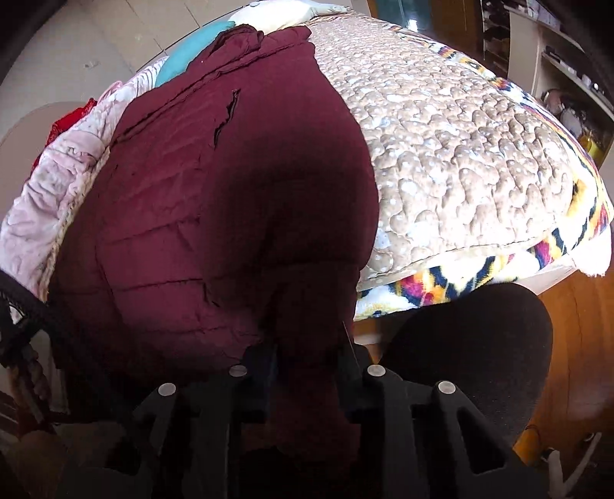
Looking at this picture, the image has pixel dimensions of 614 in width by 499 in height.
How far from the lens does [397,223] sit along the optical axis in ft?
0.705

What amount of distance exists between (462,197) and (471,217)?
2.5cm

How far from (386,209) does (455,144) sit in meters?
0.153

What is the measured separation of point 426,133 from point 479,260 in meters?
0.176

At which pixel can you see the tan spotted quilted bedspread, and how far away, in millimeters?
(460, 153), 222 millimeters

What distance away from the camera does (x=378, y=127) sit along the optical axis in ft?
0.895

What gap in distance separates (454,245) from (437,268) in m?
0.030

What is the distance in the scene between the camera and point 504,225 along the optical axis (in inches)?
7.20

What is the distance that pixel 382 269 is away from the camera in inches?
8.26

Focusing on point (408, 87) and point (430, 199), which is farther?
point (408, 87)

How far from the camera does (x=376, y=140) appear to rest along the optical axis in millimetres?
265

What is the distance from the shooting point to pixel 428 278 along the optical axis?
20.5 centimetres

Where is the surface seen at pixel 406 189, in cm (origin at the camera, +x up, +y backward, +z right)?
(7.9, -22.4, 10.8)

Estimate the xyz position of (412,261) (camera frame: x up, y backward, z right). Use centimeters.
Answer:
(0.4, -20.9, 10.4)

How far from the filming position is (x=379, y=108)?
28.7 centimetres

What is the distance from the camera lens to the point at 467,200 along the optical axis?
205 millimetres
